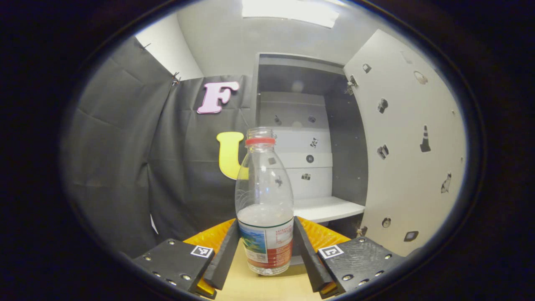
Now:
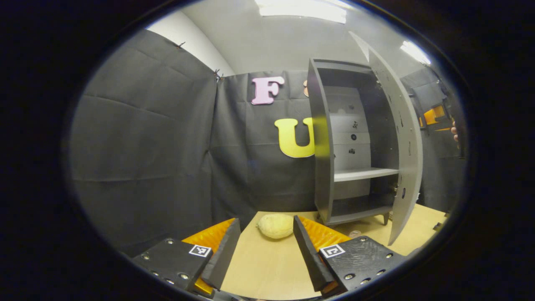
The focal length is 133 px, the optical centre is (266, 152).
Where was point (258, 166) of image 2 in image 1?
[194, 186]
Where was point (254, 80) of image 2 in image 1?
[206, 85]
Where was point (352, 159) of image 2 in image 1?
[305, 187]
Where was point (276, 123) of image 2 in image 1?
[218, 136]
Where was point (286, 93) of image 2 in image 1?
[238, 101]
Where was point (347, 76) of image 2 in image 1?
[309, 78]
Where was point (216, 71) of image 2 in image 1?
[175, 74]
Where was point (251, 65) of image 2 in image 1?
[221, 70]
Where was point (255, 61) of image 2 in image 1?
[226, 66]
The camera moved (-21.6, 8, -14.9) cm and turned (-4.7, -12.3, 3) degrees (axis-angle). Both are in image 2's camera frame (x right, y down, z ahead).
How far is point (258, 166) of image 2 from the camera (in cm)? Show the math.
Match in image 1: (194, 186)
Lens distortion: too large to triangulate
Depth ≈ 97.3 cm
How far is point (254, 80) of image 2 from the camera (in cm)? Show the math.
Match in image 1: (206, 85)
Lens distortion: too large to triangulate
Depth ≈ 109.8 cm
